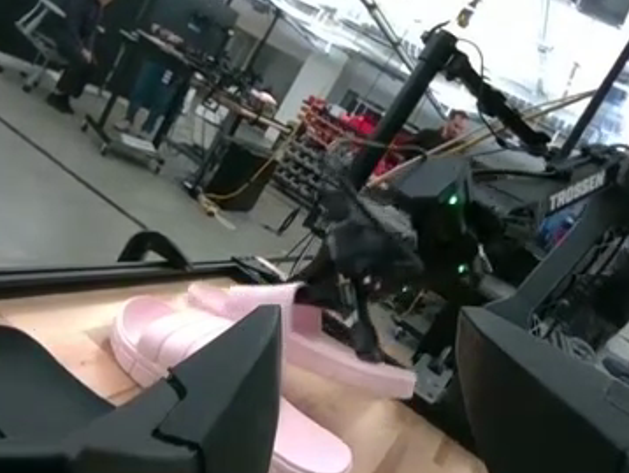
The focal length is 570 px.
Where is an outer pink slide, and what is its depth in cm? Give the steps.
Pixel: (317, 354)
Edge pixels: (288, 360), (319, 309)
Apparent size = √((319 − 288)² + (360 − 309)²) = 60 px
Real size ≈ 5.4 cm
Distance = focal length × real size / apparent size = 570 × 5.4 / 60 = 51.3 cm
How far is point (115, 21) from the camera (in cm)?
392.1
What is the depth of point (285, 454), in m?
0.403
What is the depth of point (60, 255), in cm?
229.6
